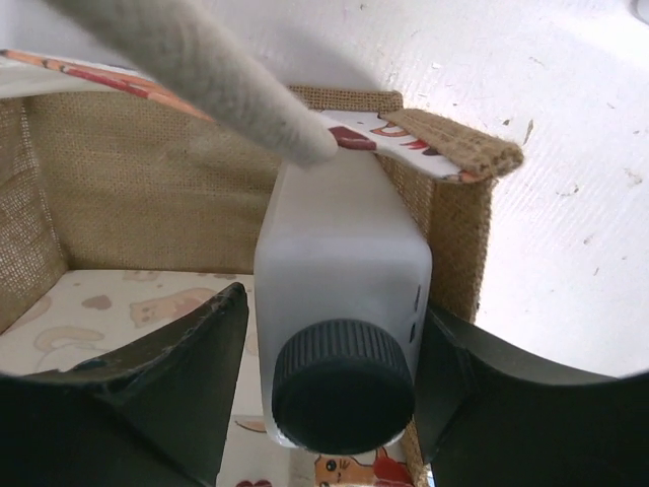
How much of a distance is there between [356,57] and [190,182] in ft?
0.41

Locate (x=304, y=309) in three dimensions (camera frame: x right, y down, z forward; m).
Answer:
(-0.005, 0.016, 0.101)

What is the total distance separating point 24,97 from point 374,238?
0.23 metres

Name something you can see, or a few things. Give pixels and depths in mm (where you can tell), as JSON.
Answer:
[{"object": "cream rope handle", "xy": [204, 82]}, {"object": "burlap wall", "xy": [152, 193], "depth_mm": 250}, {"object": "white bottle", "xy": [340, 264], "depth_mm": 98}]

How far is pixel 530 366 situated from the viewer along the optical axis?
0.07m

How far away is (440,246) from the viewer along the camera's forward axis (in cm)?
12.2

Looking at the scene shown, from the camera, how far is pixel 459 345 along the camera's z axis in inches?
3.49

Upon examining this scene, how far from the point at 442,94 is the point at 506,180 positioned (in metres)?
0.07

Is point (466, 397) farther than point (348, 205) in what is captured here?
No

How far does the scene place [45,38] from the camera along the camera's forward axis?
0.693 feet

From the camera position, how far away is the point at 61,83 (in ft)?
0.57

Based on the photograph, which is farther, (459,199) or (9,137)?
(9,137)

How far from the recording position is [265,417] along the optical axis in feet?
0.40

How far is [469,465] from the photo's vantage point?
0.265ft

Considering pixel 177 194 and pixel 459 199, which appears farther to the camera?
pixel 177 194

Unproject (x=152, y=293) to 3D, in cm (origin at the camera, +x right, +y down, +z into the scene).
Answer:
(-11.0, 3.0, 24.9)

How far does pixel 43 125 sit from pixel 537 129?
0.30 m

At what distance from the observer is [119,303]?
0.24 m
